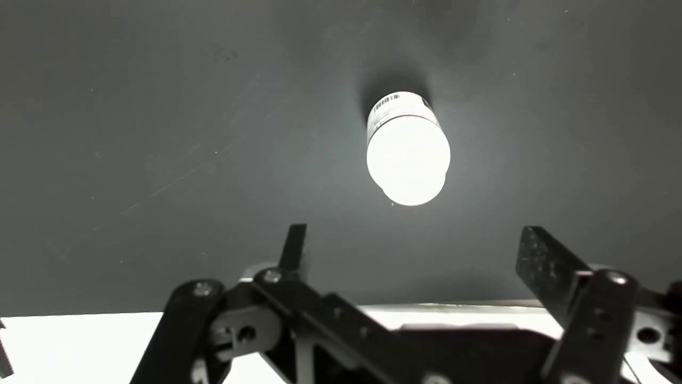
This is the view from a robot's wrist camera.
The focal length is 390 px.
From this vantage point, how far off is the point at (152, 233)? Looking through the camera, the point at (152, 233) is about 15.6 in away.
From this vantage point, how far off is the bottle located at (408, 152)? Looking through the camera, the bottle located at (408, 152) is about 9.7 in away.
From this vantage point, how far off is the point at (515, 212)? Looking through the camera, the point at (515, 212) is about 14.3 in away.
From this vantage point, how far off is the point at (623, 93)? Looking through the camera, the point at (623, 93) is about 12.0 in away.
